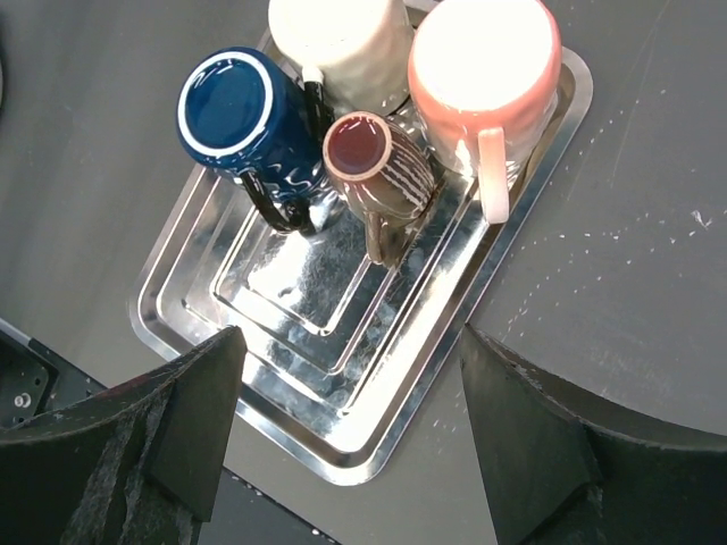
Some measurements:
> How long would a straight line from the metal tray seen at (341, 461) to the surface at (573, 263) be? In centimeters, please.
Roughly 21.7 centimeters.
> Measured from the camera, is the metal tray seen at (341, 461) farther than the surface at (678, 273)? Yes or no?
Yes.
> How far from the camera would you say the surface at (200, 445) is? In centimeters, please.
Roughly 10.6 centimeters.
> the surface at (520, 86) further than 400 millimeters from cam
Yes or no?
No.
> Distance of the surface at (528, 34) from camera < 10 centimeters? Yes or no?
No.
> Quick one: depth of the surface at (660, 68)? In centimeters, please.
Roughly 29.3 centimeters.
